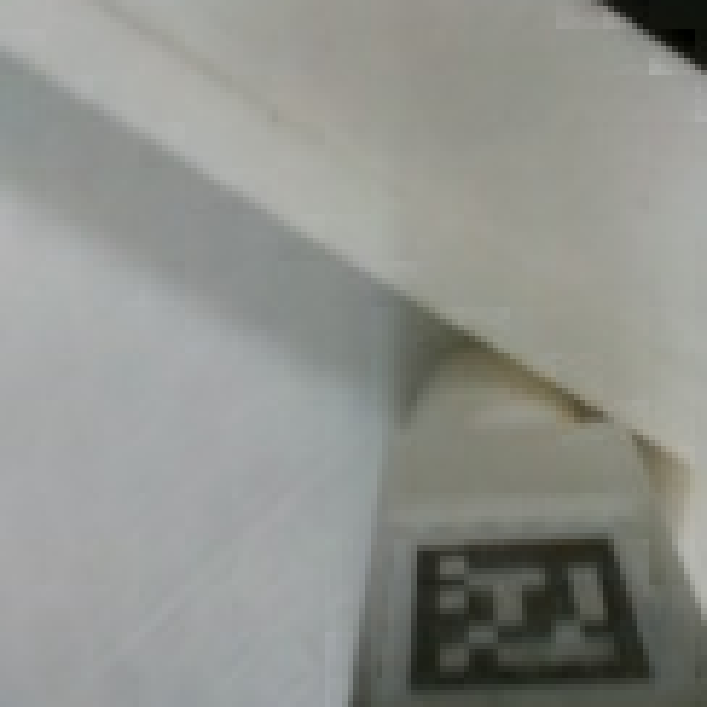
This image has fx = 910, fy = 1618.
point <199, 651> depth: 6.0 inches
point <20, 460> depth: 5.9 inches
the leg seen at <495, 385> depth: 4.9 inches
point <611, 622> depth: 3.0 inches
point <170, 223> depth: 5.7 inches
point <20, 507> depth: 6.0 inches
